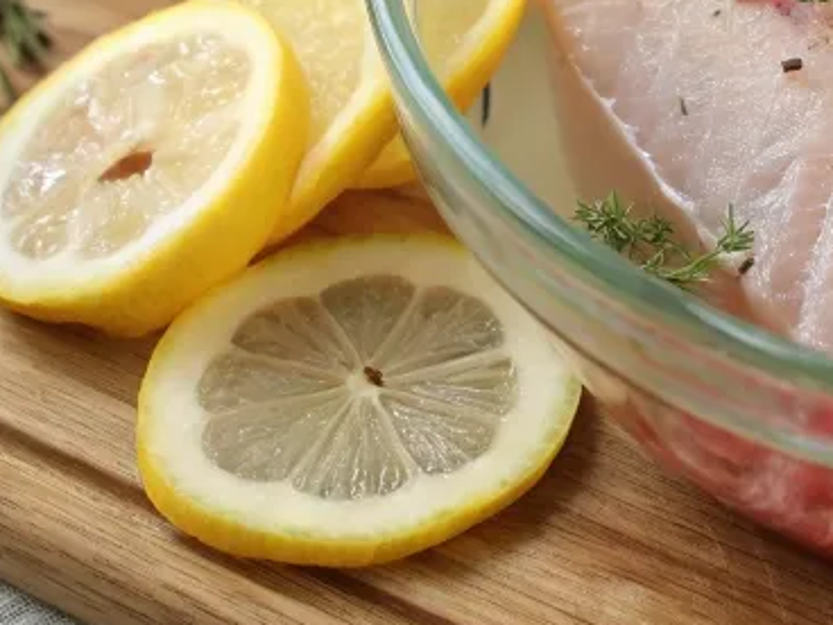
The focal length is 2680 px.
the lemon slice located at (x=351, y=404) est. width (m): 0.058
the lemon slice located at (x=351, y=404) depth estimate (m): 0.360
